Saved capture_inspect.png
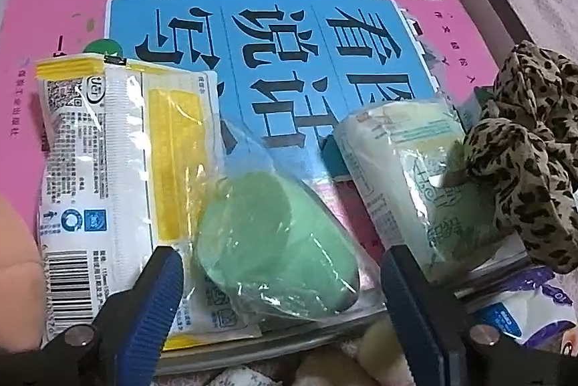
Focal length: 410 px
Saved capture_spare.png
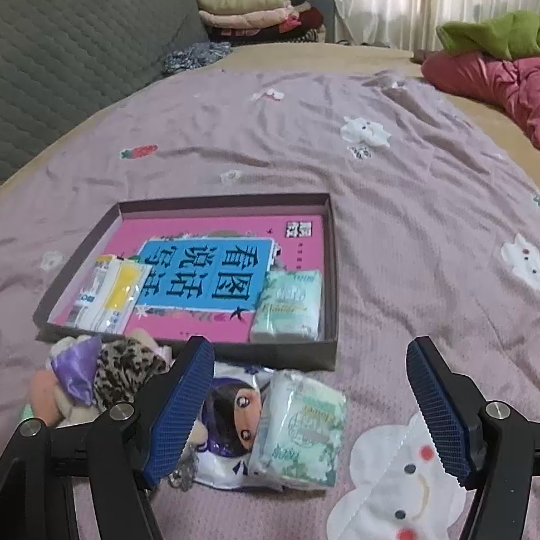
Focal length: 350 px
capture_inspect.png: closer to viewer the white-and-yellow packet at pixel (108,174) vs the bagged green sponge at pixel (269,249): bagged green sponge
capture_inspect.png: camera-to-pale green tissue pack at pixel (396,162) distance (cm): 15.3
